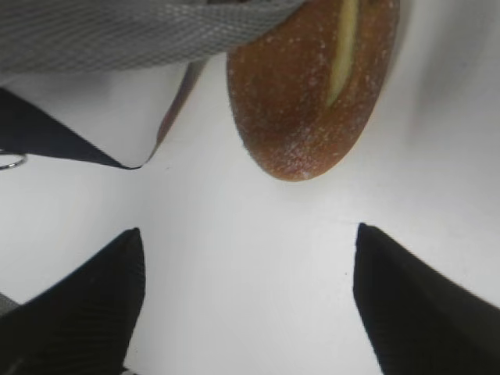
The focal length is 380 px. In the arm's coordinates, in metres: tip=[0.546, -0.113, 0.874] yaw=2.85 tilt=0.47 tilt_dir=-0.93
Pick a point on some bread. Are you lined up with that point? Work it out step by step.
Bread: pixel (312, 87)
Where the gripper would land: (308, 195)
Offset right in the image ≈ 0.013 m
Offset up in the image ≈ 0.053 m
Image right, in the arm's axes = (cos(yaw), sin(yaw)) = (cos(2.85), sin(2.85)) = (-0.958, 0.287)
Image up, in the arm's axes = (-sin(yaw), cos(yaw)) = (-0.287, -0.958)
Move = offset right × image right + offset up × image up = 0.013 × (-0.958, 0.287) + 0.053 × (-0.287, -0.958) = (-0.028, -0.047) m
Target = tip + move = (0.546, -0.113) + (-0.028, -0.047) = (0.518, -0.160) m
Length of the move = √((-0.028)² + (-0.047)²) = 0.055 m
Lined up (within 0.02 m)? 0.055 ≥ 0.02, so no
